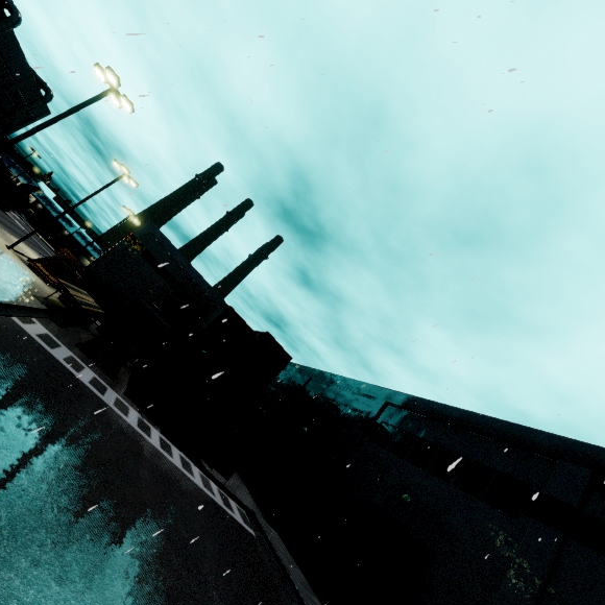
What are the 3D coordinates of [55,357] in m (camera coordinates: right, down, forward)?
(-9.78, 2.16, 13.10)

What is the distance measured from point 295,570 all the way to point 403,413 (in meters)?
9.77

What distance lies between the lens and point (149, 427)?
1642cm

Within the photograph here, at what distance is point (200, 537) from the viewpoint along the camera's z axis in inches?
413

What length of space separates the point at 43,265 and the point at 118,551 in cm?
2688

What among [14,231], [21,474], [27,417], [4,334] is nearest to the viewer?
[21,474]

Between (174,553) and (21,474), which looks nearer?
(21,474)

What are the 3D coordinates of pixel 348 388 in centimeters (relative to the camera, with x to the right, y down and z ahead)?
(357, 665, 2619)

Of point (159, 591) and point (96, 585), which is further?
point (159, 591)

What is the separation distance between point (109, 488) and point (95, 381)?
8342 mm

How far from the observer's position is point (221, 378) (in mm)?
19513

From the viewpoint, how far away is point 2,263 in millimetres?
17685

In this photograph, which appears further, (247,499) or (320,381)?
(320,381)

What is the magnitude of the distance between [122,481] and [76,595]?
456cm

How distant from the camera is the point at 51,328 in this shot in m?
16.4

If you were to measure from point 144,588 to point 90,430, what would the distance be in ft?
17.6

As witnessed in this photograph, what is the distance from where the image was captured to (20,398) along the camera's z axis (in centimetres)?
812

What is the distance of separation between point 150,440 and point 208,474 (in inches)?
186

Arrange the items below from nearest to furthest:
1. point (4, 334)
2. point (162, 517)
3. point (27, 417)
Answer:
1. point (27, 417)
2. point (162, 517)
3. point (4, 334)

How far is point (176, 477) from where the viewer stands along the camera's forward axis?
530 inches

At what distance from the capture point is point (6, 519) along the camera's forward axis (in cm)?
493

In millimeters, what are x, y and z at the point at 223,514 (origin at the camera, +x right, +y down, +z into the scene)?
(-3423, 9164, 14664)

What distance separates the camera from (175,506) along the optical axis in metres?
10.9
